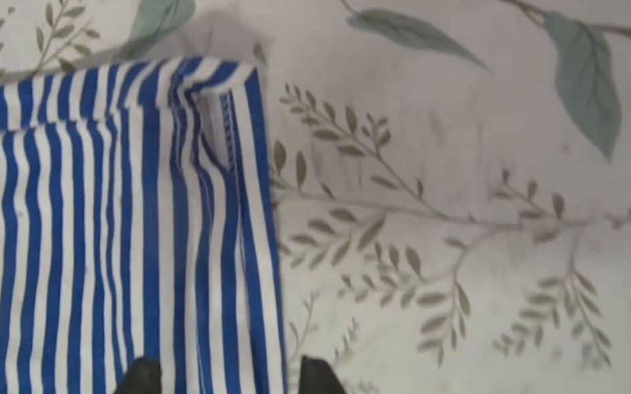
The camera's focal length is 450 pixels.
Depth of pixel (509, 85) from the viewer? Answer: It's about 14 cm away.
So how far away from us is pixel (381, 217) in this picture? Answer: 15 cm or so.
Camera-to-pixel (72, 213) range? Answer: Looks like 15 cm.
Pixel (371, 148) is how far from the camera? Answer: It's about 14 cm away.
